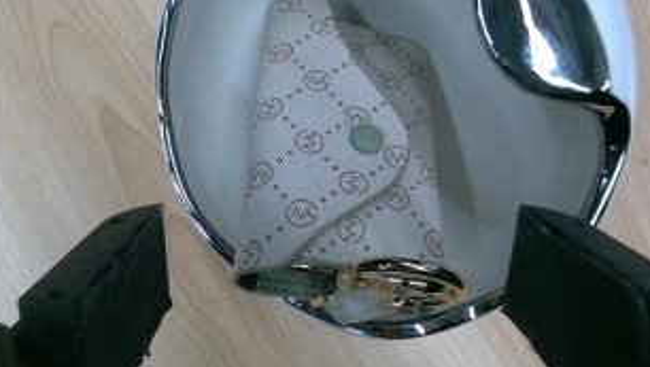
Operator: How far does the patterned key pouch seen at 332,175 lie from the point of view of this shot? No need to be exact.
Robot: 13 centimetres.
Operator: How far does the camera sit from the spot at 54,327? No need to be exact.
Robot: 6 centimetres.
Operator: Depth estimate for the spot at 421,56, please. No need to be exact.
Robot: 18 centimetres.
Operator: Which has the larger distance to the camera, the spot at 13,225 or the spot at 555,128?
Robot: The spot at 13,225.
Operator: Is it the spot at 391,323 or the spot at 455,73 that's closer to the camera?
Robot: The spot at 391,323.
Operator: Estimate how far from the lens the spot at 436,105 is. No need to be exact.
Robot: 18 centimetres.
